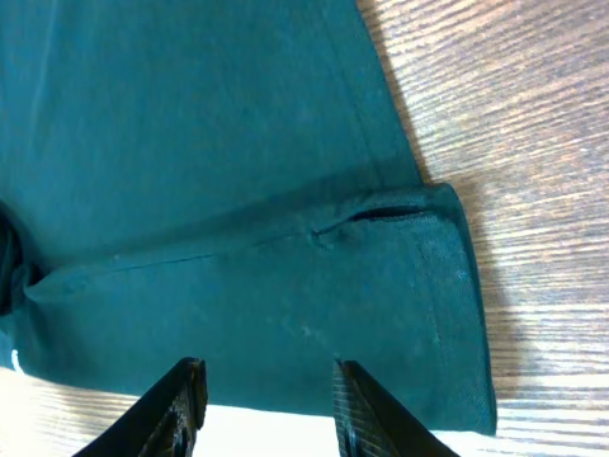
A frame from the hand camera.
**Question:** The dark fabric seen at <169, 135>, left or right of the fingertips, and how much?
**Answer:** 5.7 cm to the left

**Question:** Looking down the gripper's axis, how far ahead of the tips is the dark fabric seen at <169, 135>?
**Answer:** 15.8 cm

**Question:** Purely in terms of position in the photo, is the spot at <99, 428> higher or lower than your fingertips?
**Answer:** lower

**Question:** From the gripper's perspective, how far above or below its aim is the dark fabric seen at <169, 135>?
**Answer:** 2.2 cm up

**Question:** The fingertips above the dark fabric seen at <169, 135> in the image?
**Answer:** no

